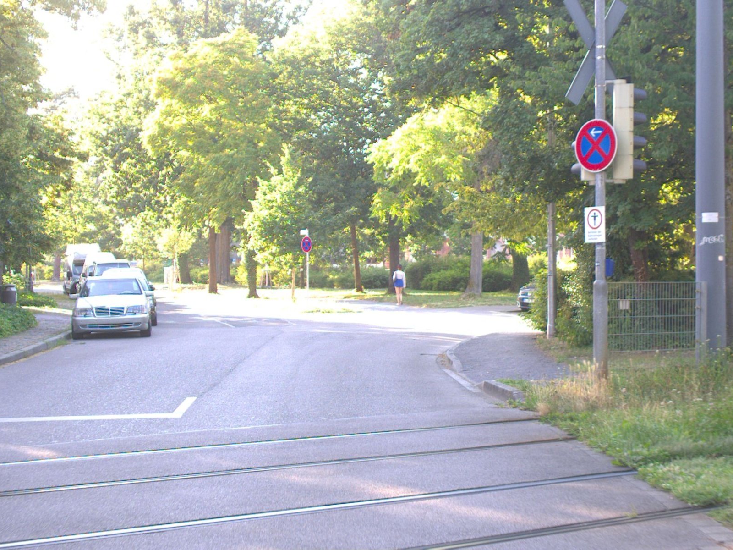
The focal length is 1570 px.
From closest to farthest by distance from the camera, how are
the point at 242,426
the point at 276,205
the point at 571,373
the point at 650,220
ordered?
the point at 242,426
the point at 571,373
the point at 650,220
the point at 276,205

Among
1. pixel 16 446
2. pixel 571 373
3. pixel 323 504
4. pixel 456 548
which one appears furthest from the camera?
pixel 571 373

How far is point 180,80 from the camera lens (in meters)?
76.8

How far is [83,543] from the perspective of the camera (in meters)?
8.42

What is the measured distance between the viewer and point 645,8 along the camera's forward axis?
20.4 m

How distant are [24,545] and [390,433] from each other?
604cm

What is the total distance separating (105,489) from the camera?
34.4ft

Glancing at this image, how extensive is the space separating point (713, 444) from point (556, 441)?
157cm

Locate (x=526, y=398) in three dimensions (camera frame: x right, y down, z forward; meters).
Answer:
(1.71, 1.32, 16.81)

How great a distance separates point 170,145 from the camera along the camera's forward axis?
79.1 meters

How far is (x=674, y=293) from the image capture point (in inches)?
1026

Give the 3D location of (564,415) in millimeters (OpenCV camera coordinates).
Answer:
(1901, 1341, 15093)

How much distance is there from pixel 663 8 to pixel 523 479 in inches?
466

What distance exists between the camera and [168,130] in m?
79.1

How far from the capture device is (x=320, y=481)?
1076cm

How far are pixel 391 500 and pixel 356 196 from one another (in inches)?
2551

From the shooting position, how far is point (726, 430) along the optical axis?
12747 millimetres

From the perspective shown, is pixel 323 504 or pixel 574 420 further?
pixel 574 420

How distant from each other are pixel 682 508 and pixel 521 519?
3.83 feet

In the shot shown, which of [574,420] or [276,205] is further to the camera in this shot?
[276,205]

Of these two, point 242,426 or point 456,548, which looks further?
point 242,426

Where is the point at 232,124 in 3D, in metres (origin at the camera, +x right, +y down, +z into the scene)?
(-6.68, -7.45, 78.40)

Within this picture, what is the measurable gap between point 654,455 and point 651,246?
1354 centimetres
